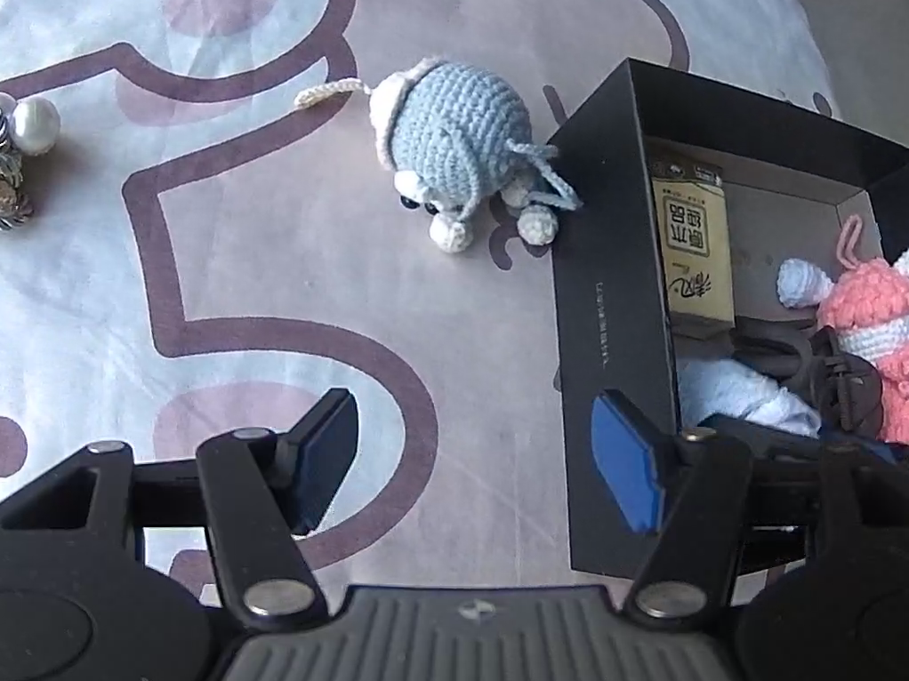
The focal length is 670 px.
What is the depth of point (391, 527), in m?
0.204
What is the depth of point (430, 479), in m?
0.215
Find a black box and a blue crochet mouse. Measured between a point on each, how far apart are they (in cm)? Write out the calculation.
Black box: at (601, 311), depth ~ 22.1 cm
Blue crochet mouse: at (454, 144), depth ~ 21.0 cm
Offset in the image plane ~ 7.3 cm
Depth offset = 22.1 - 21.0 = 1.1 cm
Straight-line distance = sqrt(offset in the image plane**2 + depth offset**2) = sqrt(7.3**2 + 1.1**2) = 7.4 cm
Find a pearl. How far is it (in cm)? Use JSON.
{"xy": [36, 126], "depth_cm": 17.9}
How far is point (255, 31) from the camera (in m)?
0.250
